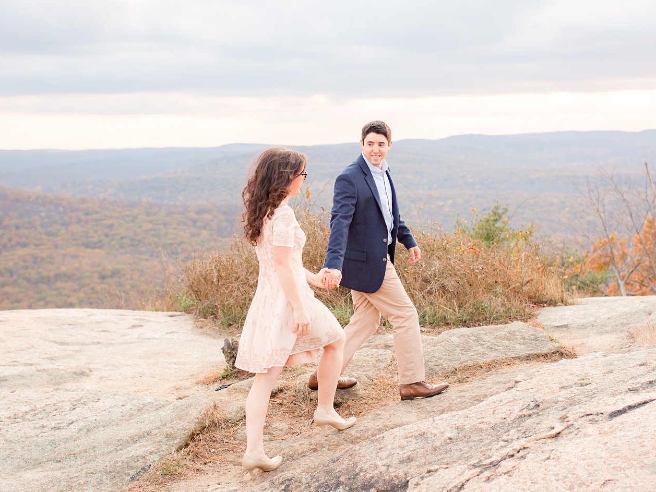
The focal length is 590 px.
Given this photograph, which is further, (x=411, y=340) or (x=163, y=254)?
(x=163, y=254)

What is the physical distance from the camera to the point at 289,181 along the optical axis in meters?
3.10

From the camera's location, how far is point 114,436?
4.07m

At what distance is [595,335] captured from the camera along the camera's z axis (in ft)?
17.9

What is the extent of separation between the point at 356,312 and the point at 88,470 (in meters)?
1.93

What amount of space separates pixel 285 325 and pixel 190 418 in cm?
131

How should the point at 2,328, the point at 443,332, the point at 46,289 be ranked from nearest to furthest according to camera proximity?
the point at 443,332
the point at 2,328
the point at 46,289

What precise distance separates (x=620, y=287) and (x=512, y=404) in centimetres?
979

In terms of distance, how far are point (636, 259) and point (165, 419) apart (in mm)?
14934

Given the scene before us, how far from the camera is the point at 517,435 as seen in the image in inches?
114

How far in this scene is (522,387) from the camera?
353 centimetres

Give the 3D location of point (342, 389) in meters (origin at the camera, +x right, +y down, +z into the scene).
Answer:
(0.11, 1.03, 4.23)

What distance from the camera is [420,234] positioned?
724 cm

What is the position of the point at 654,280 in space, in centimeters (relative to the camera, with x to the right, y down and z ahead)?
(774, 83, 1384)

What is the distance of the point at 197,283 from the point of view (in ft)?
27.0

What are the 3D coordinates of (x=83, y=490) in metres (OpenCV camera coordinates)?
(-1.42, 1.42, 3.47)

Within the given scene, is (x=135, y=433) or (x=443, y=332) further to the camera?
(x=443, y=332)

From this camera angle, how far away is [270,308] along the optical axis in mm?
3207

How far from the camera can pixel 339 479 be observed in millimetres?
2929

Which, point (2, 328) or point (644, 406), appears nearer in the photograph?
point (644, 406)

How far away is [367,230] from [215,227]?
3995 cm

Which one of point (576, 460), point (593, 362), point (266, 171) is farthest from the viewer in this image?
point (593, 362)

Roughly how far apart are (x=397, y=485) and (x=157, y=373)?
11.9 ft
